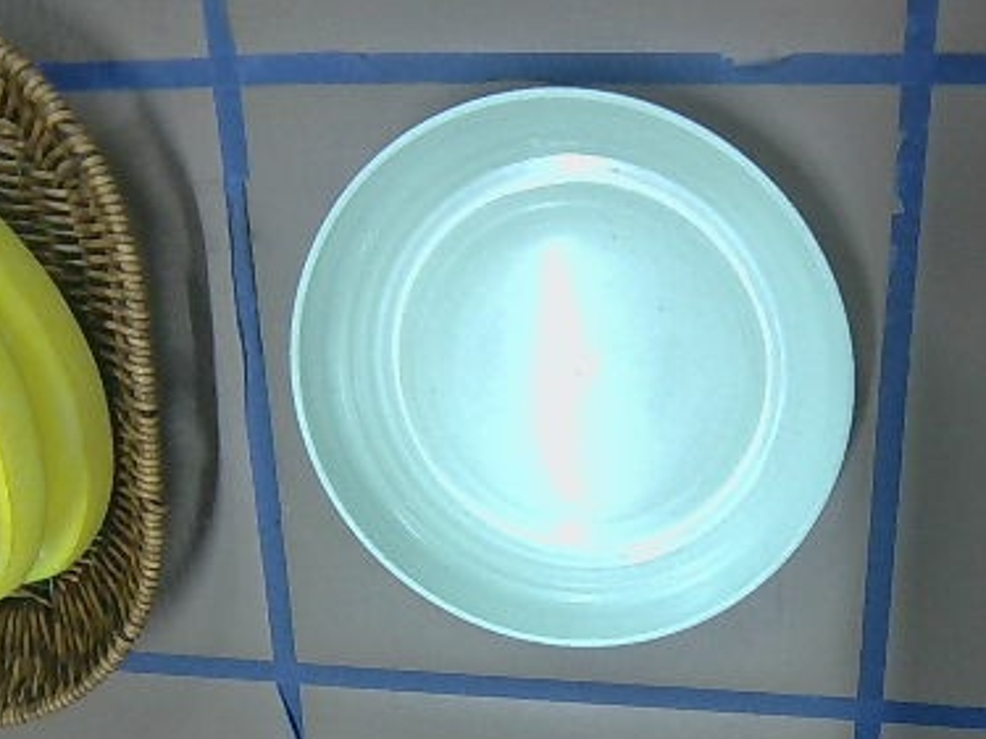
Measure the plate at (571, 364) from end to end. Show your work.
Physical size ≈ 19.6 cm
Opposite edges: (293, 366), (853, 366)
Size in the image = 853 - 293 = 560 px
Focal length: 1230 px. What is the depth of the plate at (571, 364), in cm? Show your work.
Depth = focal length · physical size / size in the image = 1230 · 19.6 / 560 = 43.0 cm
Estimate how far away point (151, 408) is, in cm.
43.3
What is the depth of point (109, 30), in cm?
42.9
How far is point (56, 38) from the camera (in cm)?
43.2
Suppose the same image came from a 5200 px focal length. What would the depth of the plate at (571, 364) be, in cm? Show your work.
Depth = focal length · physical size / size in the image = 5200 · 19.6 / 560 = 182.0 cm
